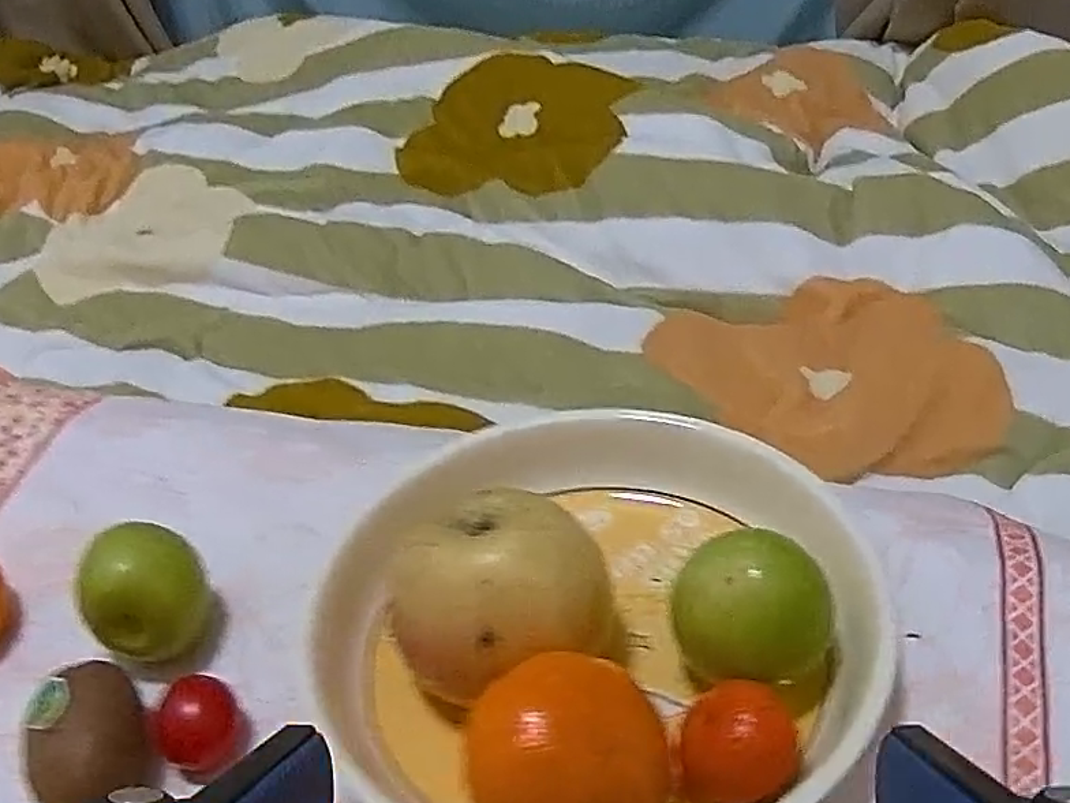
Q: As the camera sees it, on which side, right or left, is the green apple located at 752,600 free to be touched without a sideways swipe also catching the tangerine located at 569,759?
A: Right.
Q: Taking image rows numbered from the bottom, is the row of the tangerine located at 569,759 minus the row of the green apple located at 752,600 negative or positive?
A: Negative.
